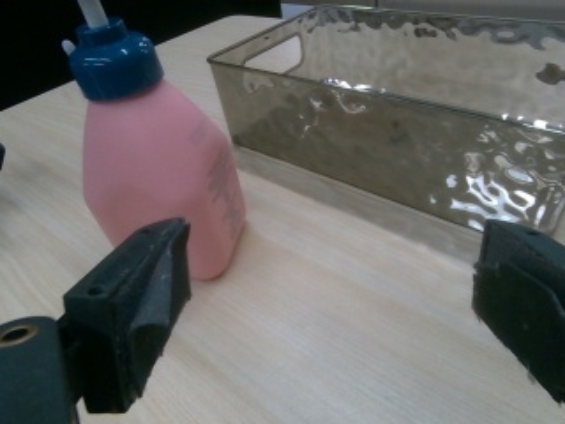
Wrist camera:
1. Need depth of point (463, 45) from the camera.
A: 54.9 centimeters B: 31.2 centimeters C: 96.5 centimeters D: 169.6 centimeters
B
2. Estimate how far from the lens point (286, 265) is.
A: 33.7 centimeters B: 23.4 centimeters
B
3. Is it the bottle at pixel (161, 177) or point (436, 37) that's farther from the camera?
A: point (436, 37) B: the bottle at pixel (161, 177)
A
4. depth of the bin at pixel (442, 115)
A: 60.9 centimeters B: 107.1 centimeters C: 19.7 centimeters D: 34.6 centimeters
C
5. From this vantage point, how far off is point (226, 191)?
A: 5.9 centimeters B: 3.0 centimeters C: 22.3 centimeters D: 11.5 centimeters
C
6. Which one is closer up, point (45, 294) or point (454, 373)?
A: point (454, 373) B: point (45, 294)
A
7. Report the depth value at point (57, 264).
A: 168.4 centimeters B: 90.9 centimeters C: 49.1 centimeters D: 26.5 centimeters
D
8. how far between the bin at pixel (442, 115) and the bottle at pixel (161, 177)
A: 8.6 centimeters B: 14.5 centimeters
B
